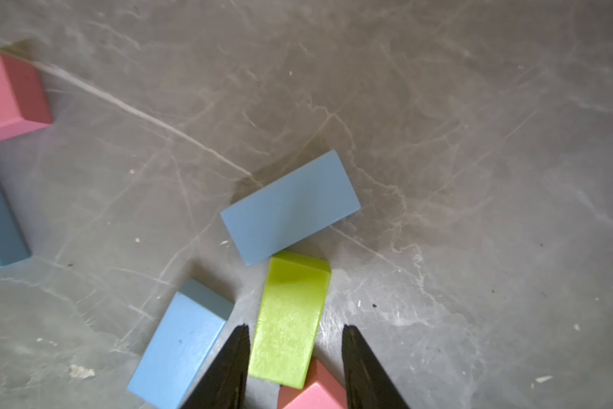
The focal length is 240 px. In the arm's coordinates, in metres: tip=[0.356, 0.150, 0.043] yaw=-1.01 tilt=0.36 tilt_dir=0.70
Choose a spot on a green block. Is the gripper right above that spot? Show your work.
Green block: pixel (296, 287)
Where the gripper would land: (293, 314)
Gap right in the picture ≈ 0.001 m
Gap up in the picture ≈ 0.013 m
Picture right, in the arm's axes = (cos(yaw), sin(yaw)) = (cos(-1.01), sin(-1.01)) = (0.532, -0.847)
Picture up, in the arm's axes = (-sin(yaw), cos(yaw)) = (0.847, 0.532)
Move = gap right * picture right + gap up * picture up = 0.001 * (0.532, -0.847) + 0.013 * (0.847, 0.532) = (0.012, 0.006) m
Target = tip + move = (0.356, 0.150) + (0.012, 0.006) = (0.368, 0.156) m
Distance to move = sqrt(0.012^2 + 0.006^2) = 0.013 m
Lined up (within 0.02 m)? 0.013 < 0.02, so yes
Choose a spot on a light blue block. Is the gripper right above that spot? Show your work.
Light blue block: pixel (308, 200)
Where the gripper would land: (293, 314)
Gap right in the picture ≈ 0.006 m
Gap up in the picture ≈ 0.049 m
Picture right, in the arm's axes = (cos(yaw), sin(yaw)) = (cos(-1.01), sin(-1.01)) = (0.532, -0.847)
Picture up, in the arm's axes = (-sin(yaw), cos(yaw)) = (0.847, 0.532)
Move = gap right * picture right + gap up * picture up = 0.006 * (0.532, -0.847) + 0.049 * (0.847, 0.532) = (0.045, 0.021) m
Target = tip + move = (0.356, 0.150) + (0.045, 0.021) = (0.401, 0.171) m
Distance to move = sqrt(0.045^2 + 0.021^2) = 0.050 m
Lined up (within 0.02 m)? 0.050 >= 0.02, so no
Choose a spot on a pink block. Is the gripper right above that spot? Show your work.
Pink block: pixel (320, 399)
Where the gripper would land: (293, 314)
Gap right in the picture ≈ 0.013 m
Gap up in the picture ≈ -0.047 m
Picture right, in the arm's axes = (cos(yaw), sin(yaw)) = (cos(-1.01), sin(-1.01)) = (0.532, -0.847)
Picture up, in the arm's axes = (-sin(yaw), cos(yaw)) = (0.847, 0.532)
Move = gap right * picture right + gap up * picture up = 0.013 * (0.532, -0.847) + (-0.047) * (0.847, 0.532) = (-0.033, -0.036) m
Target = tip + move = (0.356, 0.150) + (-0.033, -0.036) = (0.323, 0.114) m
Distance to move = sqrt((-0.033)^2 + (-0.036)^2) = 0.049 m
Lined up (within 0.02 m)? 0.049 >= 0.02, so no
